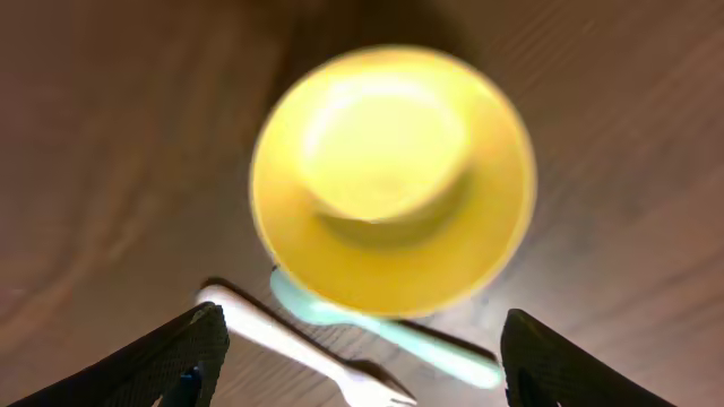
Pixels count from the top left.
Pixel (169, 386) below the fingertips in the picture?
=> yes
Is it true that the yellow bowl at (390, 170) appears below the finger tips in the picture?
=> no
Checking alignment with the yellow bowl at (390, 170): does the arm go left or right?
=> right
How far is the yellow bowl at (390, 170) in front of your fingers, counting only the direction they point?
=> approx. 0.110 m
